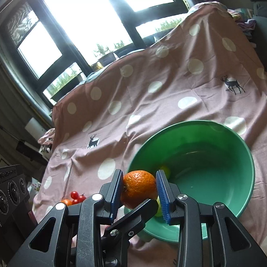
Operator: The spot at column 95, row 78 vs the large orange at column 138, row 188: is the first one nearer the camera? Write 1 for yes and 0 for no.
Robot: 0
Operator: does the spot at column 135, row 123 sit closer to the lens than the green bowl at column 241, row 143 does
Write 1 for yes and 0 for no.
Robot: 0
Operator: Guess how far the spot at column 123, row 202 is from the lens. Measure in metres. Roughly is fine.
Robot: 0.11 metres.
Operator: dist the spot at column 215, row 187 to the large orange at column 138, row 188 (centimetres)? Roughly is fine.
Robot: 17 centimetres.
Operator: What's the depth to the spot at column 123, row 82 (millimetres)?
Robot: 578 millimetres.
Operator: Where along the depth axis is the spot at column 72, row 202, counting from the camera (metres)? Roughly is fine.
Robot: 0.30 metres.
